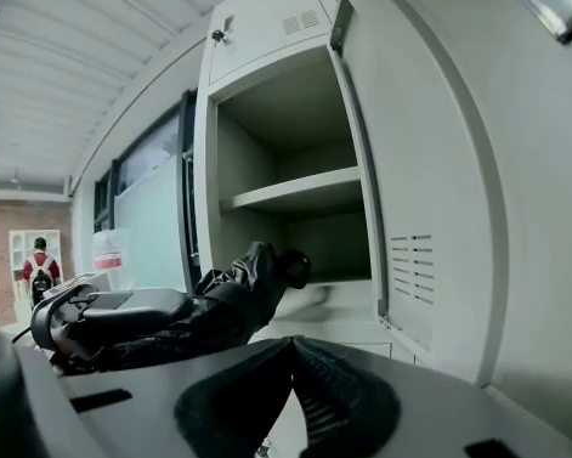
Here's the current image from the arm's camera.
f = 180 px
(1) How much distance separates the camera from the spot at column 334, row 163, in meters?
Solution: The camera is 0.573 m from the spot at column 334, row 163.
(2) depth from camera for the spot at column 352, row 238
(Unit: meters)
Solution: Approximately 0.579 m.
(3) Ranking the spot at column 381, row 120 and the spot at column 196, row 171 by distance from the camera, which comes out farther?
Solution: The spot at column 196, row 171, I'd say.
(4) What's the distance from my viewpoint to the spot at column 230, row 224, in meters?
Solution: Roughly 0.337 m.
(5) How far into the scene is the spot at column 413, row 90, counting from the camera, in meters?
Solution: Roughly 0.102 m.
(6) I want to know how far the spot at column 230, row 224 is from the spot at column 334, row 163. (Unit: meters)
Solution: About 0.408 m, straight-line.
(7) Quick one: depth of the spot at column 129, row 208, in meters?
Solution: 1.883 m.
